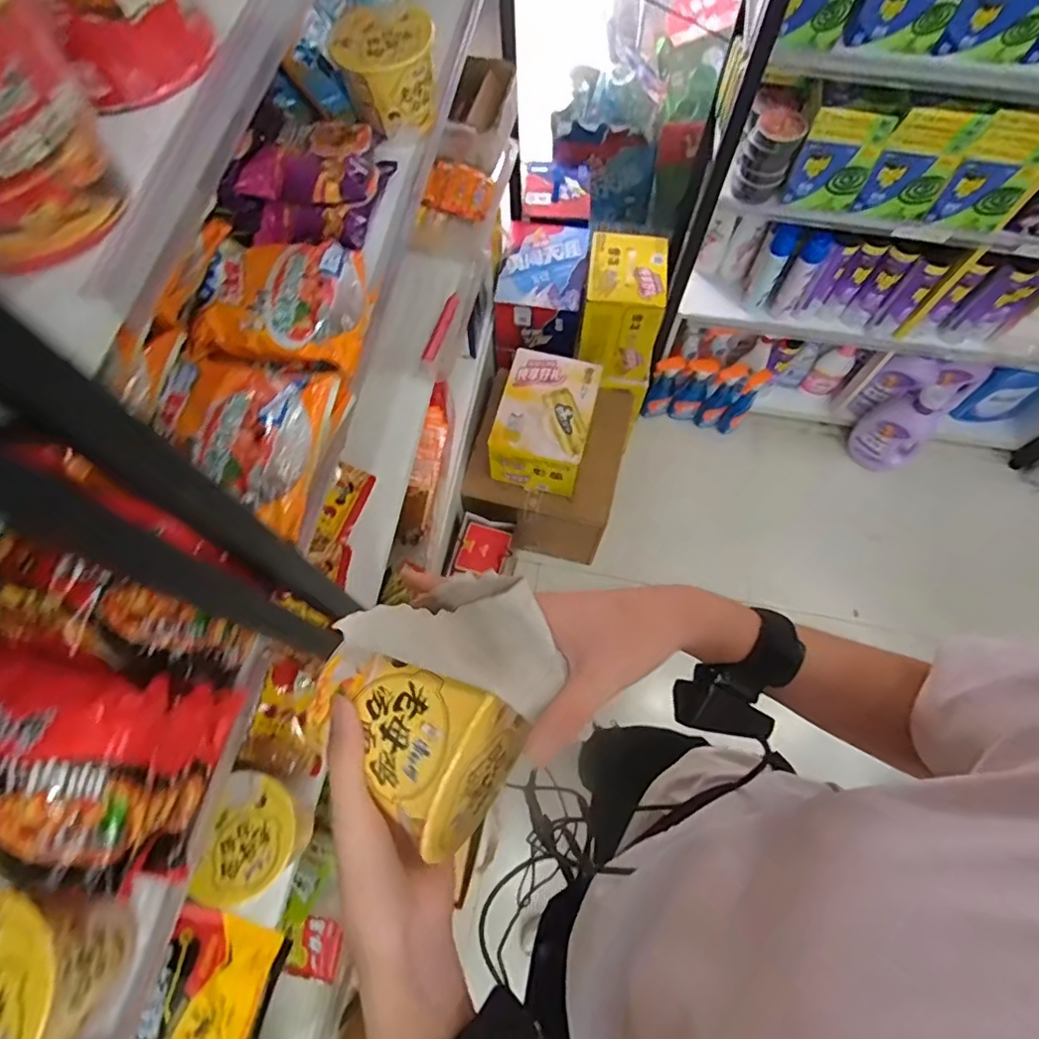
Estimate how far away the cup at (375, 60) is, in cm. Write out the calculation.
Edges: (388, 2), (387, 136)
Real size ≈ 17.6 cm
Size in pixels = √((388 − 387)² + (136 − 2)²) = 134 px
Focal length ≈ 570 px
Depth = focal length × real size / size in pixels = 570 × 17.6 / 134 = 74.9 cm
